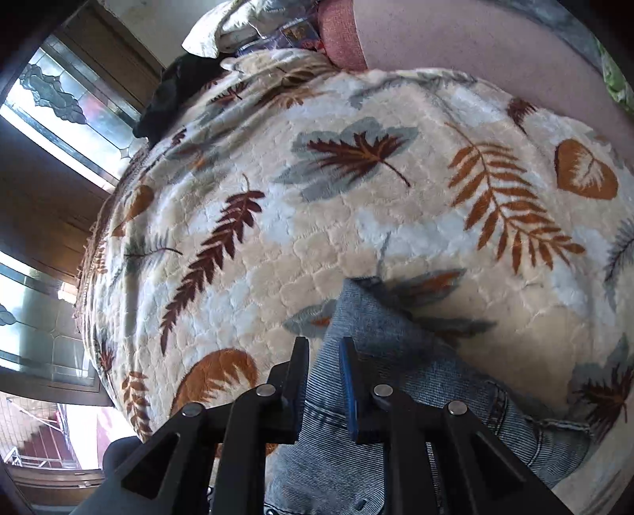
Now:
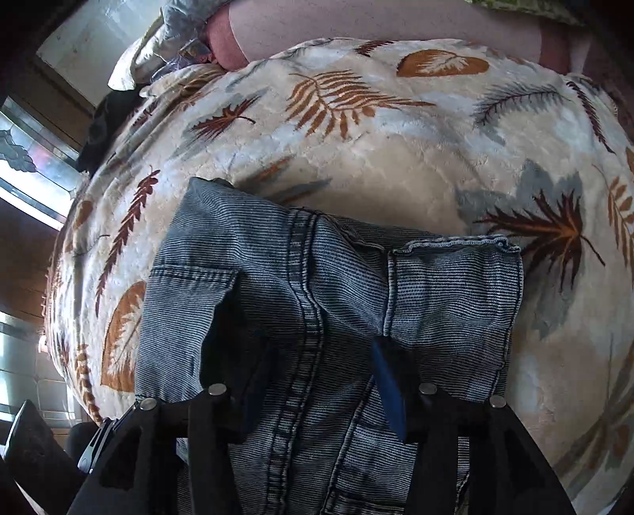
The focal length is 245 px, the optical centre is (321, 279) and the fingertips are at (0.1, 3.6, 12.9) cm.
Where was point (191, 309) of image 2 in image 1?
[372, 468]
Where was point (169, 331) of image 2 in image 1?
[337, 477]
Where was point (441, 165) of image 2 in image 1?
[577, 342]
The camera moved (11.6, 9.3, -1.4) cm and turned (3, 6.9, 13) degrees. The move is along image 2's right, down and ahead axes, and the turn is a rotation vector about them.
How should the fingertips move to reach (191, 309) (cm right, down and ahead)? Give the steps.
Match in image 1: (372, 468)
Lens distortion: too large to triangulate
Estimated depth ~ 11.8 cm
Right of the camera ~ -7.0 cm
Down from the camera ~ 1.6 cm
Offset = (right, down, depth) - fingertips = (-7.0, 1.6, 11.8) - (0.1, 3.6, 12.9) = (-7.1, -2.0, -1.1) cm
Between the fingers? no
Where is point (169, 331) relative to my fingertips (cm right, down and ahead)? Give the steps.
Match in image 1: (337, 477)
Lens distortion: too large to triangulate
Estimated depth ~ 11.9 cm
Right of the camera ~ -8.7 cm
Down from the camera ~ 3.0 cm
Offset = (right, down, depth) - fingertips = (-8.7, 3.0, 11.9) - (0.1, 3.6, 12.9) = (-8.8, -0.6, -1.0) cm
Between the fingers? no
